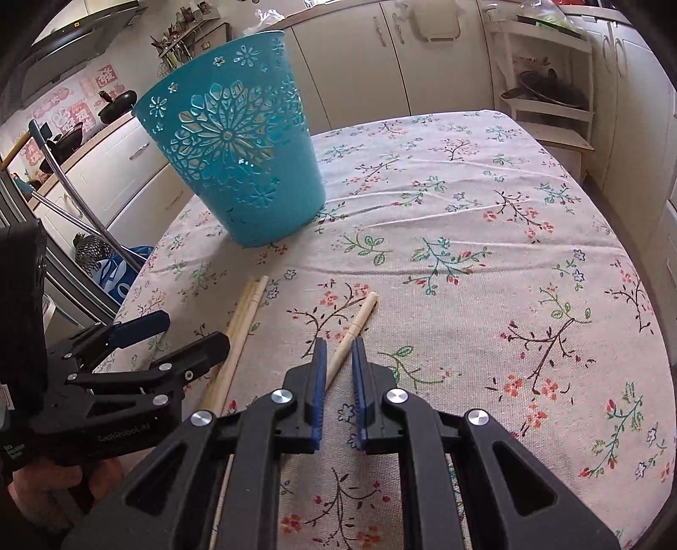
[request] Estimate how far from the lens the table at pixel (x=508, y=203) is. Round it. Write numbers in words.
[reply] Six inches.
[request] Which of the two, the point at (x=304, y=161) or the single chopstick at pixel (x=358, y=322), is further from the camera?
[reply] The point at (x=304, y=161).
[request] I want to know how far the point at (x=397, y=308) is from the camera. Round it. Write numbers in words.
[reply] Six inches.
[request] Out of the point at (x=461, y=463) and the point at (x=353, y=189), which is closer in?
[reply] The point at (x=461, y=463).
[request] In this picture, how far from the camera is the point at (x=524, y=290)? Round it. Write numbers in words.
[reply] Five inches.
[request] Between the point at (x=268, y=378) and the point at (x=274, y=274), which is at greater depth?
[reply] The point at (x=274, y=274).
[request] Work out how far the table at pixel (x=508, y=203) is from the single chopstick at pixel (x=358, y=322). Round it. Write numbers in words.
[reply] Six inches.
